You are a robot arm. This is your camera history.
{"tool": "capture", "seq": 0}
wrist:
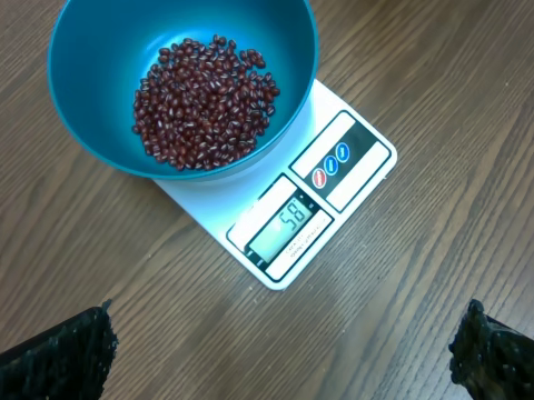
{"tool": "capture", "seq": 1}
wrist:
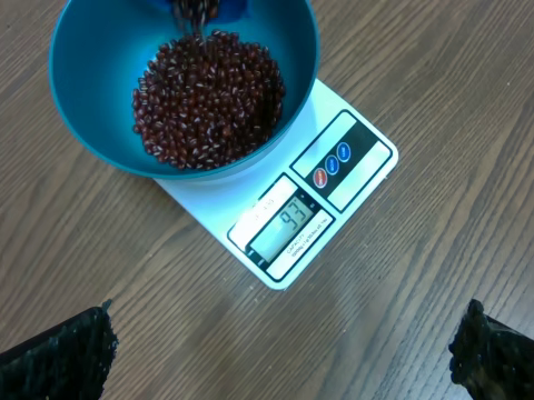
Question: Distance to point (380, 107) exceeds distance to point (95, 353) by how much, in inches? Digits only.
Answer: 8.7

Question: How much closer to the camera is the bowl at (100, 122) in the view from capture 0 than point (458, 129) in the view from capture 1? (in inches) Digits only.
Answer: 1.9

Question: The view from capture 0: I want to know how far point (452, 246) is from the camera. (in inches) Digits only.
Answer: 11.2

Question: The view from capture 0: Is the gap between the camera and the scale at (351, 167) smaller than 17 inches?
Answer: yes

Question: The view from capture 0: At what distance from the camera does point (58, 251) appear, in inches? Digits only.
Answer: 12.3

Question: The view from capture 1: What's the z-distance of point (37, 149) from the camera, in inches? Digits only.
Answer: 13.1

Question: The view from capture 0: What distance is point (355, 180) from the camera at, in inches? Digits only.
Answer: 11.3

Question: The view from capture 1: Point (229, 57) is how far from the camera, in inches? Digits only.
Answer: 10.8

